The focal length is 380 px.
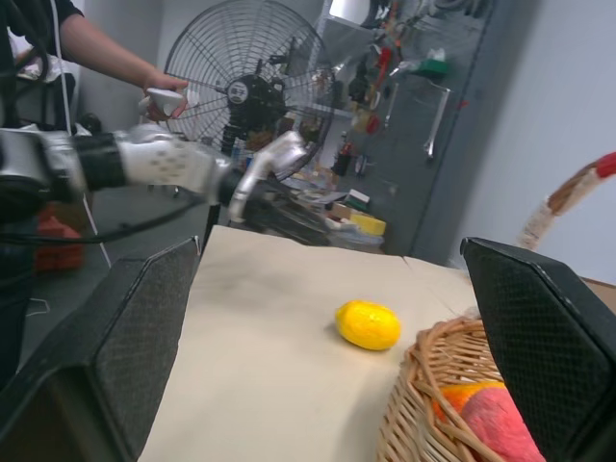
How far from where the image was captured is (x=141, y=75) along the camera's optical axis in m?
0.797

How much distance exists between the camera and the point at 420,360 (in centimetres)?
24.2

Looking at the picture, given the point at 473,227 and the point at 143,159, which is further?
the point at 473,227

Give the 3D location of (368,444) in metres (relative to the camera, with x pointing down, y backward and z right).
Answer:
(0.170, -0.298, 0.052)

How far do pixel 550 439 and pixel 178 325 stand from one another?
0.246 feet

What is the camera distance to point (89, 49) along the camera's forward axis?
0.781 metres

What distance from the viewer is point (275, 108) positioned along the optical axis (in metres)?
1.144

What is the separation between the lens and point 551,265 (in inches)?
2.87

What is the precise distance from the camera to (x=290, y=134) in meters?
0.435

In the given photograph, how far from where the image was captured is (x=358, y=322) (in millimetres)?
419

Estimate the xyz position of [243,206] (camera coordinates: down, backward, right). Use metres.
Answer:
(-0.025, -0.414, -0.064)

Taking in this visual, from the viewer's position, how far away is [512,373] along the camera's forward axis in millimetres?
77

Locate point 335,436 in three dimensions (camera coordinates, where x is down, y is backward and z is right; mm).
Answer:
(164, -298, 26)

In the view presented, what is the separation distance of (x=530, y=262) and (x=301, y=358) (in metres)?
0.343

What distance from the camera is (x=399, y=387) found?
25.7cm

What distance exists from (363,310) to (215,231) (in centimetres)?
36.5

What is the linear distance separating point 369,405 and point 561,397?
1.018 ft

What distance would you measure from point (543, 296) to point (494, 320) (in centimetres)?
1.9

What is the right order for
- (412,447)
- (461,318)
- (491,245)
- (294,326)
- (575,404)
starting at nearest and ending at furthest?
1. (575,404)
2. (491,245)
3. (412,447)
4. (461,318)
5. (294,326)

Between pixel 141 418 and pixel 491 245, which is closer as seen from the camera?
pixel 141 418

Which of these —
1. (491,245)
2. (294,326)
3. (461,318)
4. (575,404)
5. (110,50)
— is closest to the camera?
(575,404)

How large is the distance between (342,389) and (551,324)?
1.053 ft
